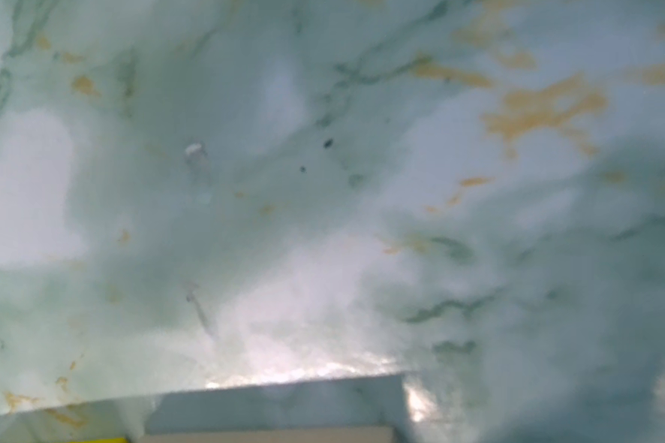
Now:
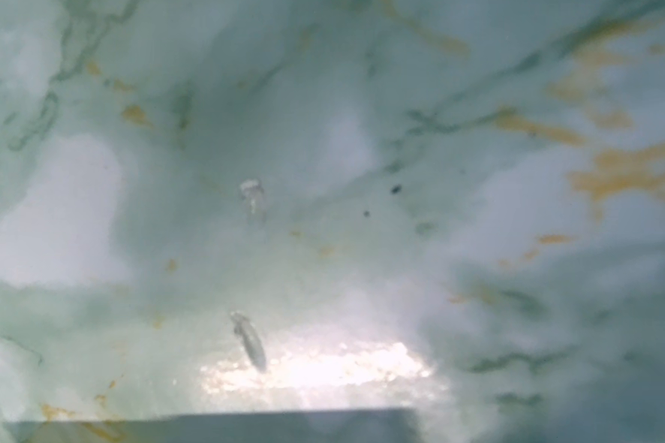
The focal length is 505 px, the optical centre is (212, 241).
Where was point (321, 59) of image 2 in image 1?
[252, 20]
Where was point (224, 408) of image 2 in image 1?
[181, 381]
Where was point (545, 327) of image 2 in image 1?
[473, 271]
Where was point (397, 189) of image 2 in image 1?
[329, 143]
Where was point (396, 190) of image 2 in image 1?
[328, 144]
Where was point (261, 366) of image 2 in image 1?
[214, 332]
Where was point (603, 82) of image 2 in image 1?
[505, 25]
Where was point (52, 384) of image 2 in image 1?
[14, 370]
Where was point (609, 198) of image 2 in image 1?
[520, 137]
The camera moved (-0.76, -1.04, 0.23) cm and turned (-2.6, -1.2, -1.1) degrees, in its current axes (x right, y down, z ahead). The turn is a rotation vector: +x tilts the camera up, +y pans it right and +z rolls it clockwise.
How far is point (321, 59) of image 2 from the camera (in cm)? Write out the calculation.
In image 1: (252, 20)
Lens distortion: small, but non-square pixels can throw off triangulation
Depth by eye ≈ 7.4 cm
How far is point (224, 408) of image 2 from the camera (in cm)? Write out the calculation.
In image 1: (181, 381)
Lens distortion: small, but non-square pixels can throw off triangulation
Depth by eye ≈ 10.8 cm
